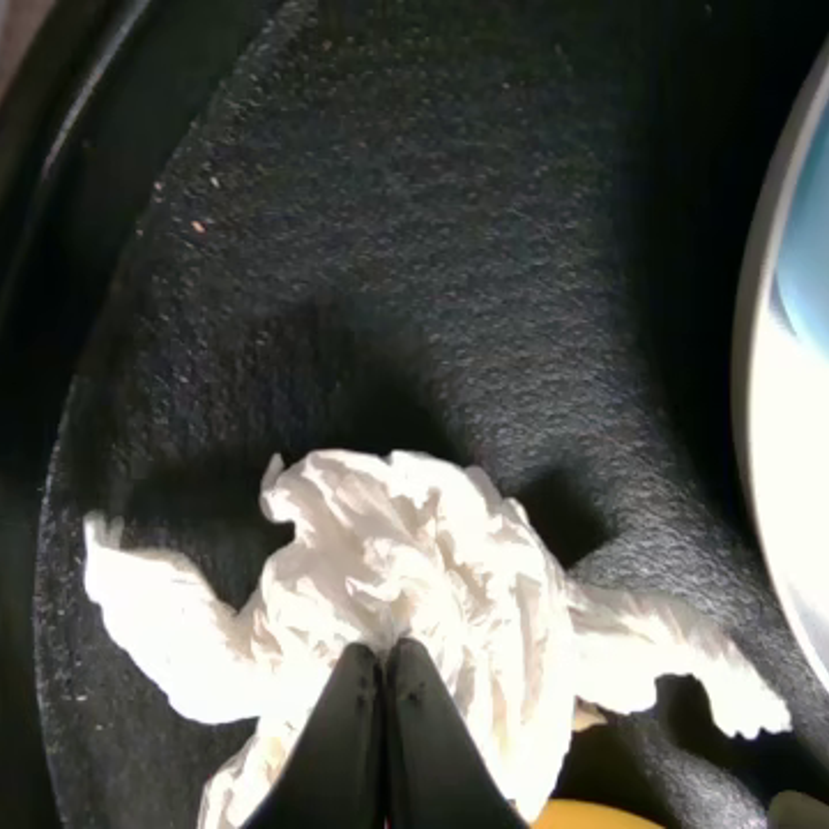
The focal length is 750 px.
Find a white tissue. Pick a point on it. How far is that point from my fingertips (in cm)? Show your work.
Where the fingertips would meet: at (384, 680), depth ≈ 9.5 cm
White tissue: at (415, 560), depth ≈ 11.2 cm
Ahead = object depth − fingertip depth = 11.2 − 9.5 = 1.7 cm
Right of the fingertips ≈ 0.4 cm
Down from the fingertips ≈ -1.2 cm
Total distance = √(ahead² + right² + down²) = √(1.7² + 0.4² + (-1.2)²) = 2.1 cm
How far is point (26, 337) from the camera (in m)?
0.10
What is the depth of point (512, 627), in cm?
11.3
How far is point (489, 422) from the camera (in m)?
0.12
